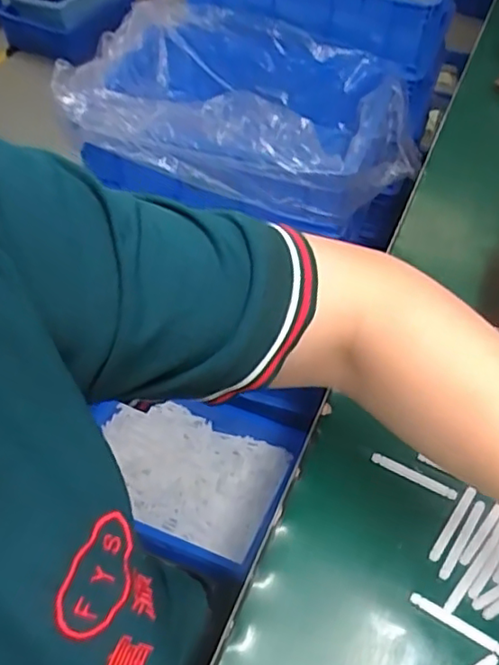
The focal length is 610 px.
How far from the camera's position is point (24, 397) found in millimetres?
203

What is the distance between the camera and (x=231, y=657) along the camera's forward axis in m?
0.305

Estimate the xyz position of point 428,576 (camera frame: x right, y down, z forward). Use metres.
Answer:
(0.105, 0.144, 0.331)

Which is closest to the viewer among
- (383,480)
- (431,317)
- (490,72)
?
(431,317)

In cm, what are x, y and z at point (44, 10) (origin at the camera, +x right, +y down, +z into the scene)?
(-59.5, -92.9, 200.8)

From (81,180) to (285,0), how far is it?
81.8cm

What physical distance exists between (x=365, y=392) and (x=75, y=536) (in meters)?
0.148

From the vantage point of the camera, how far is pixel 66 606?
214mm

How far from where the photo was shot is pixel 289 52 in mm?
963

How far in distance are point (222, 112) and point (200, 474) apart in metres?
0.624

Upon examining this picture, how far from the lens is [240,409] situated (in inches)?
46.48

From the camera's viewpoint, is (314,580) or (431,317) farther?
(314,580)

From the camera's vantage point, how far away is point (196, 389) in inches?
10.48

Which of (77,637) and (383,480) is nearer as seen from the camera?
(77,637)

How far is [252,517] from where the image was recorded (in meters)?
1.071

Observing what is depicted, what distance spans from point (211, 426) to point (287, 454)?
163 millimetres

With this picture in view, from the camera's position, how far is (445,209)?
0.706 m

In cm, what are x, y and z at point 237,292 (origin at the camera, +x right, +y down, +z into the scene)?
(-0.4, -1.4, 25.2)

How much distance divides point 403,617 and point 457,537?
2.38 inches

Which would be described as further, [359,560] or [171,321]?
[359,560]

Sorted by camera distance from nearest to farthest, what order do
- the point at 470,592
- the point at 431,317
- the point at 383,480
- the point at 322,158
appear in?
the point at 431,317, the point at 470,592, the point at 383,480, the point at 322,158

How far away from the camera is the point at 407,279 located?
0.289 m

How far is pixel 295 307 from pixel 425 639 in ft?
0.662
